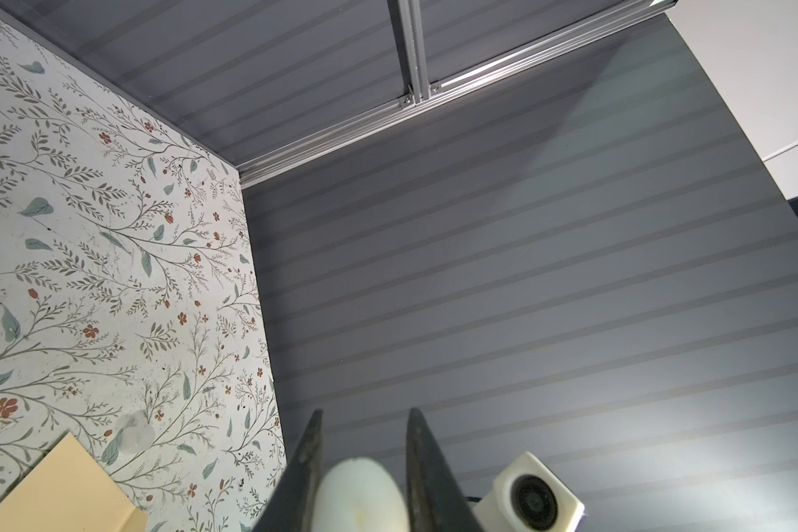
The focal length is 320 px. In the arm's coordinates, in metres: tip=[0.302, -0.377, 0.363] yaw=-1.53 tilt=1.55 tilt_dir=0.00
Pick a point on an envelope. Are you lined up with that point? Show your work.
Envelope: pixel (66, 497)
Where the gripper would land if it went straight down: left of the picture
Offset right in the picture ≈ 0.120 m
Offset up in the picture ≈ 0.096 m
Picture right, in the arm's axes = (cos(yaw), sin(yaw)) = (cos(-1.53), sin(-1.53)) = (0.041, -0.999)
Picture up, in the arm's axes = (-sin(yaw), cos(yaw)) = (0.999, 0.041)
Move = offset right × picture right + offset up × picture up = 0.120 × (0.041, -0.999) + 0.096 × (0.999, 0.041) = (0.101, -0.116) m
Target = tip + move = (0.302, -0.377) + (0.101, -0.116) = (0.403, -0.493) m
Distance to move = √(0.101² + (-0.116)²) = 0.154 m
Lined up (within 0.02 m)? 0.154 ≥ 0.02, so no
